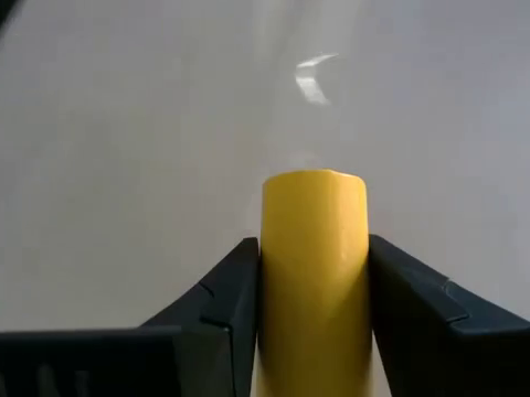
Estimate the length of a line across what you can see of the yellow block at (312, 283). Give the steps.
Actual span ≈ 2.5 cm
Edges: (262, 283), (368, 283)
Apparent span = 368 - 262 = 106 px
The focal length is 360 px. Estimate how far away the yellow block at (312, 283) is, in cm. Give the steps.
Distance = focal length × actual span / apparent span = 360 × 2.5 / 106 = 8.5 cm
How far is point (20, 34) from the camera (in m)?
0.170
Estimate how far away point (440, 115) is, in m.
0.160
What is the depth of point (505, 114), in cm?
16.1
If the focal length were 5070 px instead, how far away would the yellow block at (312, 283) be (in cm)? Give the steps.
Distance = focal length × actual span / apparent span = 5070 × 2.5 / 106 = 119.6 cm
